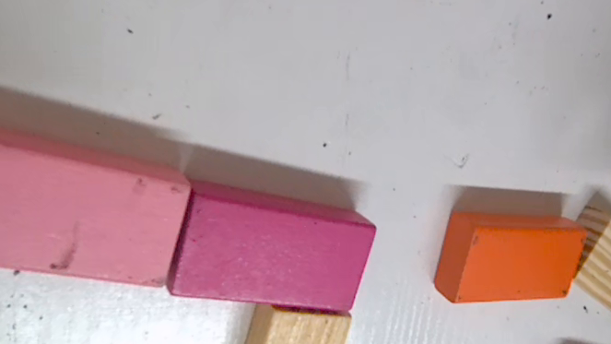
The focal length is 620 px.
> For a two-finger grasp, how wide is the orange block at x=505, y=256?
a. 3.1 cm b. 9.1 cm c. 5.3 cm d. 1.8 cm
a.
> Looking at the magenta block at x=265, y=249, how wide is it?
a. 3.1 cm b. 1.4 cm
a.
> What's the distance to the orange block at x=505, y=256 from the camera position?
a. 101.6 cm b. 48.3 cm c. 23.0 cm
c.
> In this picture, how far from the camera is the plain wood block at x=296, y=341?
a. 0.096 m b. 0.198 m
b.
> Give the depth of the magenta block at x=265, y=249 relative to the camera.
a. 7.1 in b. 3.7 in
a.
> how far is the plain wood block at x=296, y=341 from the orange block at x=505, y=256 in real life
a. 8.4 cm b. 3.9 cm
a.
